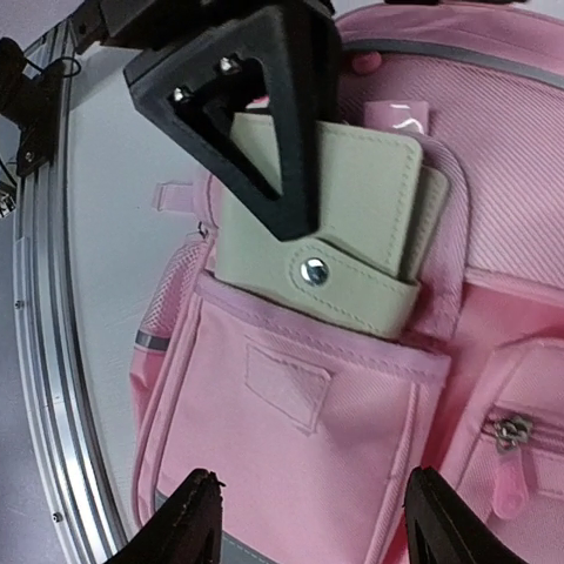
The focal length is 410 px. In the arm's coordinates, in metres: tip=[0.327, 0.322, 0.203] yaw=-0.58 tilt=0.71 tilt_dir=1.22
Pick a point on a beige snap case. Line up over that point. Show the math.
Beige snap case: pixel (361, 223)
Where the gripper would land: (347, 453)
Gap right in the image ≈ 0.008 m
Gap up in the image ≈ 0.078 m
Image right, in the arm's axes = (cos(yaw), sin(yaw)) = (cos(-0.58), sin(-0.58)) = (0.836, -0.548)
Image up, in the arm's axes = (-sin(yaw), cos(yaw)) = (0.548, 0.836)
Move = gap right × image right + gap up × image up = 0.008 × (0.836, -0.548) + 0.078 × (0.548, 0.836) = (0.049, 0.061) m
Target = tip + move = (0.327, 0.322) + (0.049, 0.061) = (0.376, 0.383) m
Distance to move = √(0.049² + 0.061²) = 0.078 m
Lined up already (within 0.02 m)? 0.078 ≥ 0.02, so no
